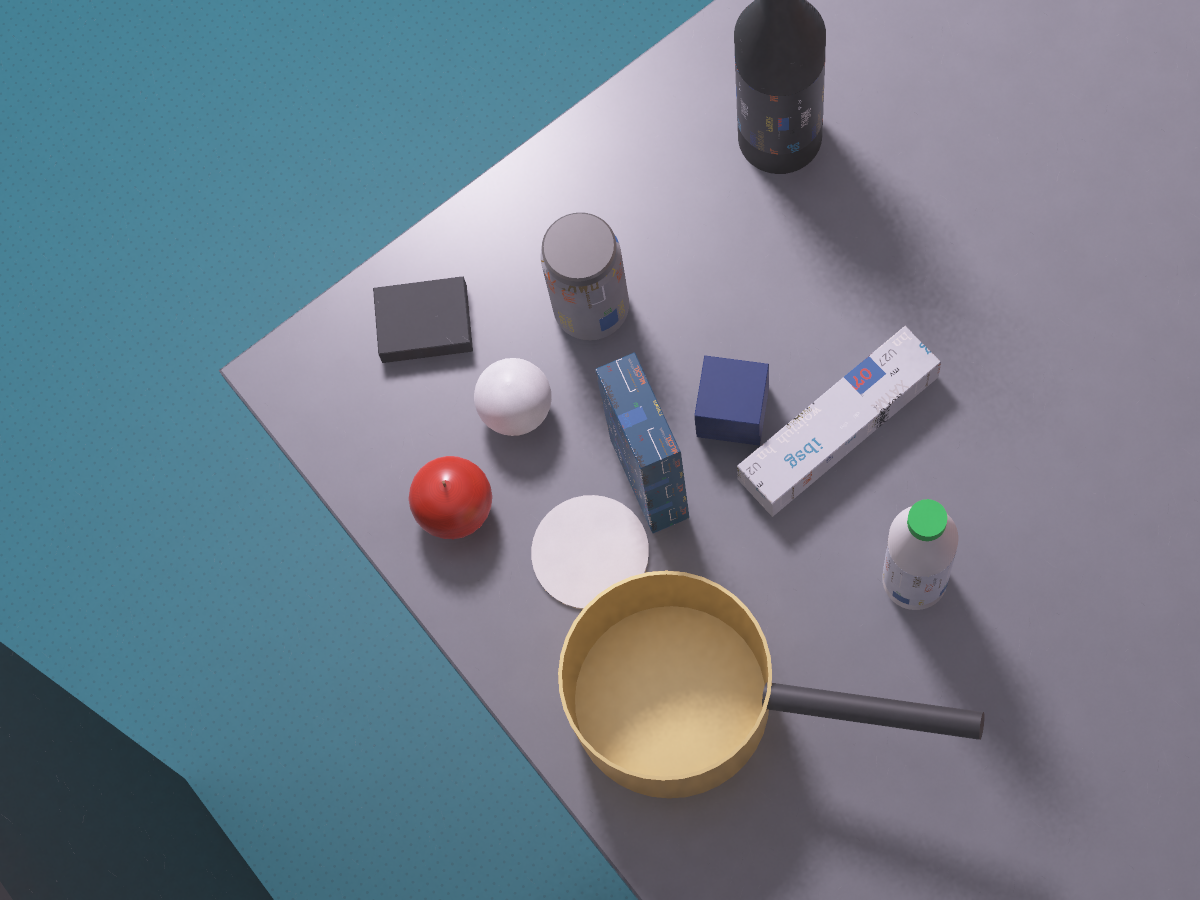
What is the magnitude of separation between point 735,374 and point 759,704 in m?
0.28

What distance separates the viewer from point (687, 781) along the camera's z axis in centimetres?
179.5

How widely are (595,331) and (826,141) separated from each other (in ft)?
0.92

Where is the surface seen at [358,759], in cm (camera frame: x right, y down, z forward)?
(-30.3, 38.9, 285.7)

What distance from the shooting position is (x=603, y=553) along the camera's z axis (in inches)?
76.23

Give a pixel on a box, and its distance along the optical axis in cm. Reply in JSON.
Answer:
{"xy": [422, 319], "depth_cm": 199.8}

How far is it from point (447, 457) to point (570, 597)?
158 millimetres

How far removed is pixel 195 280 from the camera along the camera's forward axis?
10.126 feet

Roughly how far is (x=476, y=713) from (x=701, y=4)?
1.04 m

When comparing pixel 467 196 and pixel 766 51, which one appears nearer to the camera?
pixel 766 51

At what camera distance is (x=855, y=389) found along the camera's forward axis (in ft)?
6.33

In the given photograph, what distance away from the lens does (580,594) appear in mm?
1926

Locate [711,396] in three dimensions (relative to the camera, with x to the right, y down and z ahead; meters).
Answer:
(0.094, -0.045, 1.920)

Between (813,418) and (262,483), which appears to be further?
(262,483)

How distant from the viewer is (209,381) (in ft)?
9.96

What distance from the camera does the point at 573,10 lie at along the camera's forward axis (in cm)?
317.6

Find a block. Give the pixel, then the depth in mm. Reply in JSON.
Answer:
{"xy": [732, 400], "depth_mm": 1917}

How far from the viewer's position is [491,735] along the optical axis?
9.365ft

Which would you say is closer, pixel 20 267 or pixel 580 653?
pixel 580 653
